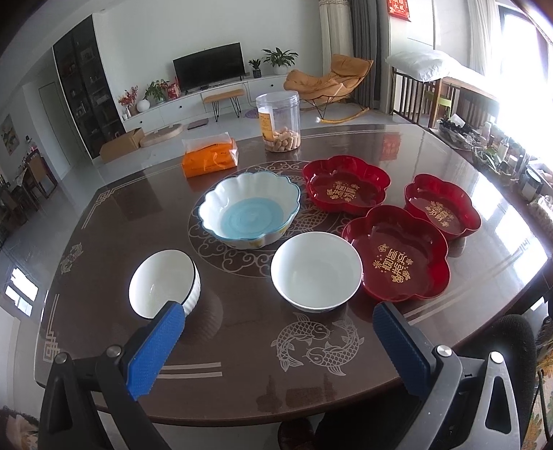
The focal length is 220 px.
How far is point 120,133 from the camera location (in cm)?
237.6

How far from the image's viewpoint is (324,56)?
216.0 centimetres

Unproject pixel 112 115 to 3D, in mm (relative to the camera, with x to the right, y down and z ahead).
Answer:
(-2255, -1560, 2171)

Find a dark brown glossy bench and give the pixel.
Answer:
(238,352)

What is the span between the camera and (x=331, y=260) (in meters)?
0.29

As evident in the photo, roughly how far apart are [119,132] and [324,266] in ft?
11.07

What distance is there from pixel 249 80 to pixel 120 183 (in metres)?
2.35

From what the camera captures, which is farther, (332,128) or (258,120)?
(258,120)

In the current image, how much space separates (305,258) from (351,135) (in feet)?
1.68

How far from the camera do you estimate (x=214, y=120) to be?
2472 millimetres

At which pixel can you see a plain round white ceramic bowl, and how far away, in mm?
(316, 270), 295 mm

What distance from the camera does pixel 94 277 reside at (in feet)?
1.17

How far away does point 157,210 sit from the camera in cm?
48.0

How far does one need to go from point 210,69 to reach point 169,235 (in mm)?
2762

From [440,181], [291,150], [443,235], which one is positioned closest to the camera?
[443,235]

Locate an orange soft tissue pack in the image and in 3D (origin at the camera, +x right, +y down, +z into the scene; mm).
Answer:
[209, 155], at (-171, -181, 536)

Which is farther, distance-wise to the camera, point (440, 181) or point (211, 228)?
point (440, 181)

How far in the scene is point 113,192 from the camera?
23.57 inches

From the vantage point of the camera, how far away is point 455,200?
0.37m

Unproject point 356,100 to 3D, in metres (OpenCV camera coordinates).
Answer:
(1.017, -1.601, 2.399)
